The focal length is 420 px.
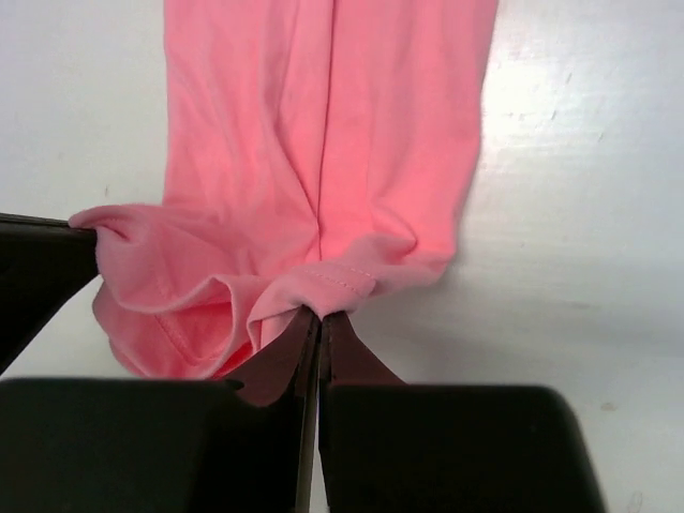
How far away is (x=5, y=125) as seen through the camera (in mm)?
312

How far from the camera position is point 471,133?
209 millimetres

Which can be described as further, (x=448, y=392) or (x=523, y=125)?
(x=523, y=125)

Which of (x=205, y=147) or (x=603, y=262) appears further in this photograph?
(x=205, y=147)

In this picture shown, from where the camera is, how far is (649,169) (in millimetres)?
190

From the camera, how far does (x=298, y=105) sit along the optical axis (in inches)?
9.22

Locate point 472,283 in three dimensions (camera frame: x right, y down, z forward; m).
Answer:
(0.069, 0.014, 0.221)

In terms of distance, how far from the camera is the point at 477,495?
0.03 m

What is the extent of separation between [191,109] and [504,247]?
7.84 inches

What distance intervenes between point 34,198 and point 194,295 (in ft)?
0.76

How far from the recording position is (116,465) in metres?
0.03

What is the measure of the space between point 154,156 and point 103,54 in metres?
0.08

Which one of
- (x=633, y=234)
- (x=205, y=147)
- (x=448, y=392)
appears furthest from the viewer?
(x=205, y=147)

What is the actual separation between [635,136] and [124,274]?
0.753 feet

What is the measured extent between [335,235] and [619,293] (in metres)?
0.14

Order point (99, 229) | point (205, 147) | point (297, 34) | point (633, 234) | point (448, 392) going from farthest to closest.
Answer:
1. point (205, 147)
2. point (297, 34)
3. point (633, 234)
4. point (99, 229)
5. point (448, 392)

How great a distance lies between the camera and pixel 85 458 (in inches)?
1.17

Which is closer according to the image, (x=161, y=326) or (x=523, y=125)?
(x=161, y=326)

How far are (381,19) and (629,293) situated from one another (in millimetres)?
184

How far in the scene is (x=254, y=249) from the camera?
0.24 meters

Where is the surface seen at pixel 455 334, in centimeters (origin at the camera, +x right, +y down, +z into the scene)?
(6.1, 4.2, 22.7)

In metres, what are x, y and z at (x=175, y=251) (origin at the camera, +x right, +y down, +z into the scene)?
(-0.072, -0.002, 0.180)

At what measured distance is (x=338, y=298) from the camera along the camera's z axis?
0.13m
